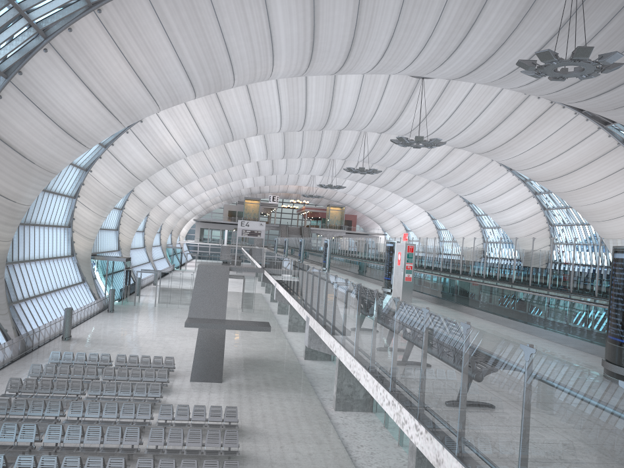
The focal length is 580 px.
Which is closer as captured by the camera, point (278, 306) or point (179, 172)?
point (278, 306)

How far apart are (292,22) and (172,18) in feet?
17.7

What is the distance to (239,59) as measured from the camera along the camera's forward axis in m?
28.4

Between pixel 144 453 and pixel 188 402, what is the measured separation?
6.66 metres

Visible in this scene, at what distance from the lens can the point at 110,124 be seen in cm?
2925

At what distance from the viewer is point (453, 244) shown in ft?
70.9

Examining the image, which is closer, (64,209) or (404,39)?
(404,39)

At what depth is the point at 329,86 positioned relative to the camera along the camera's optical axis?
4344cm

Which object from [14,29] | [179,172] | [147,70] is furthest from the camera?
[179,172]

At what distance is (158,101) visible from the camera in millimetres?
29530

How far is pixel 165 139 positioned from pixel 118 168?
4140mm

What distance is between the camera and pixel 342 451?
18620mm

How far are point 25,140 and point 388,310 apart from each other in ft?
80.3

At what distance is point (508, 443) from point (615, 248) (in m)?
5.52

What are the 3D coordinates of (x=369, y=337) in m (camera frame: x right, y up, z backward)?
(0.75, -1.35, -7.60)

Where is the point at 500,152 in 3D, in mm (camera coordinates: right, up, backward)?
(16558, 7145, -51397)

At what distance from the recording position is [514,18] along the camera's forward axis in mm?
27596

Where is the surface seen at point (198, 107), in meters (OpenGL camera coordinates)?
(-8.30, 9.23, -42.67)

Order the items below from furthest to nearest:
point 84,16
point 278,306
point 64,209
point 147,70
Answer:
point 278,306, point 64,209, point 147,70, point 84,16

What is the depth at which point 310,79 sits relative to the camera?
4252cm

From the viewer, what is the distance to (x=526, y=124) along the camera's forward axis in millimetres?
46592

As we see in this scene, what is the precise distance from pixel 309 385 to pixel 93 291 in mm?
26871

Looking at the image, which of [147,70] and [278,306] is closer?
[147,70]
